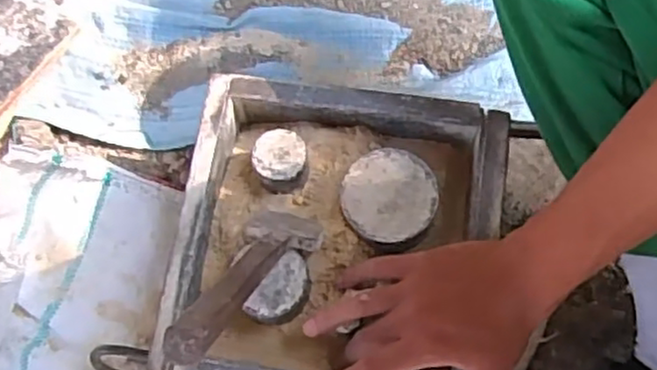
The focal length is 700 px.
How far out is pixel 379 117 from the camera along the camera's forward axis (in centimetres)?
55.0

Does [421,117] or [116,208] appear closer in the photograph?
[421,117]

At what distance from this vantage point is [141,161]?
0.670 metres

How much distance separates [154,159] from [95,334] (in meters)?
0.169

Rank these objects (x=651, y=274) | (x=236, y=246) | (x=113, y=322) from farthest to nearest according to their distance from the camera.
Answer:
1. (x=113, y=322)
2. (x=236, y=246)
3. (x=651, y=274)

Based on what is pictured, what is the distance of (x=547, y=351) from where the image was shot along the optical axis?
1.975 ft

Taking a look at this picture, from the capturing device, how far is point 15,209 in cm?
63.3

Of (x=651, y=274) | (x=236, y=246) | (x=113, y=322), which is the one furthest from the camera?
(x=113, y=322)

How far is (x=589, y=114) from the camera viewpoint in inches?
18.28

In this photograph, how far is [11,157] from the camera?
0.599 meters

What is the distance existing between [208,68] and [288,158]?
19.1 cm

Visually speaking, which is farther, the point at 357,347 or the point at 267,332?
the point at 267,332

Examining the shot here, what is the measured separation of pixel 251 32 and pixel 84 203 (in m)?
0.230

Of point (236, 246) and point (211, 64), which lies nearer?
point (236, 246)

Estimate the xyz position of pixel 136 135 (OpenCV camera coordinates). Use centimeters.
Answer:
(-18.5, -4.8, 67.3)

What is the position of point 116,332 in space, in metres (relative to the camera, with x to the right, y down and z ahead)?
(-0.189, 0.132, 0.625)

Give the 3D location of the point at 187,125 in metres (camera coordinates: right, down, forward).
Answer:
(-0.134, -0.056, 0.665)

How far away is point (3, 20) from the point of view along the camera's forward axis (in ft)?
2.124

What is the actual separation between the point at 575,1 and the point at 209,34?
1.244 feet

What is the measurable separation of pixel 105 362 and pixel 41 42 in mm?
298

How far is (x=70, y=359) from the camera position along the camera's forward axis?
615 mm

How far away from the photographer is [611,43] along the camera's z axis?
0.434 m

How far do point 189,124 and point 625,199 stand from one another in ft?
1.345
